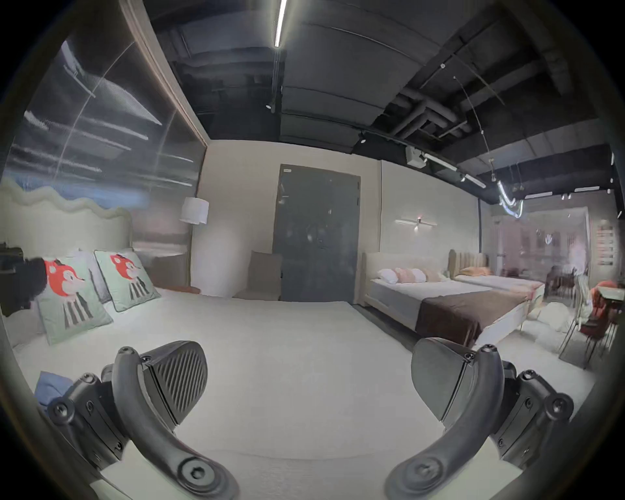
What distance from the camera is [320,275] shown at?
3.081 metres

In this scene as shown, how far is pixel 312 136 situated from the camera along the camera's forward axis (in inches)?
106.89

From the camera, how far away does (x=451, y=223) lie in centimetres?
361.2

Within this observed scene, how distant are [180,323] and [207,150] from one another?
312.6 centimetres

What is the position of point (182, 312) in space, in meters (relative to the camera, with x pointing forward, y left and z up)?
(0.860, 0.754, -0.358)

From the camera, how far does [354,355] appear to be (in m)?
0.662

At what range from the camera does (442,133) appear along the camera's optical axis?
2.714 meters

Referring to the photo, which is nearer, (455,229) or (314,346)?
(314,346)

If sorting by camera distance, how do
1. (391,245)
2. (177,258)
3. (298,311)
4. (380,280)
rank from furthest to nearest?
1. (391,245)
2. (380,280)
3. (177,258)
4. (298,311)

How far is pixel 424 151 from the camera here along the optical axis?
250.5 centimetres

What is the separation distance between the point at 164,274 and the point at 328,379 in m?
2.339

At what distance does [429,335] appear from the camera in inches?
56.21

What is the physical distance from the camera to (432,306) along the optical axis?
1497 mm

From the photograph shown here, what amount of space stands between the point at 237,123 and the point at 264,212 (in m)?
1.880

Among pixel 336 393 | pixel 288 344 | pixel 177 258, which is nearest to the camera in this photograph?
pixel 336 393

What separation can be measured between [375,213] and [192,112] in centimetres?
344.4

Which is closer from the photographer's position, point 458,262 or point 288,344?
point 288,344

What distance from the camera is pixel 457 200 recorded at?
12.022 ft

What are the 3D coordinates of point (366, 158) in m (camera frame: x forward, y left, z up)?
(3.211, -1.048, 1.797)

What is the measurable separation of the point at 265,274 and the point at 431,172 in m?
4.259

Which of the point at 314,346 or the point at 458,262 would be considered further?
the point at 458,262

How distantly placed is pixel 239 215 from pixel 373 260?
2346 millimetres

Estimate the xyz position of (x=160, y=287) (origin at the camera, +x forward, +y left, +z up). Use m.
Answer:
(1.740, 1.854, -0.451)
